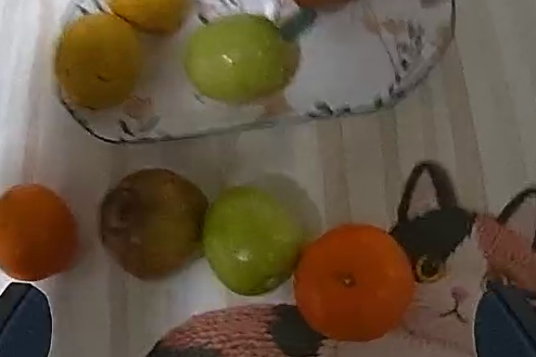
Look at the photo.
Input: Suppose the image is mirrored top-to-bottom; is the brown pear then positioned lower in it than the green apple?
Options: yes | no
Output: no
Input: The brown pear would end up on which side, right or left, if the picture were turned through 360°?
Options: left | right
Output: left
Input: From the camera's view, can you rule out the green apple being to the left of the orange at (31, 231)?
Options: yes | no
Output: yes
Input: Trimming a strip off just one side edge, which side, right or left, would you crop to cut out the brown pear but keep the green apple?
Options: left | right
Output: left
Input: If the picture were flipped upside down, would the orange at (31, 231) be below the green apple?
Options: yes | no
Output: no
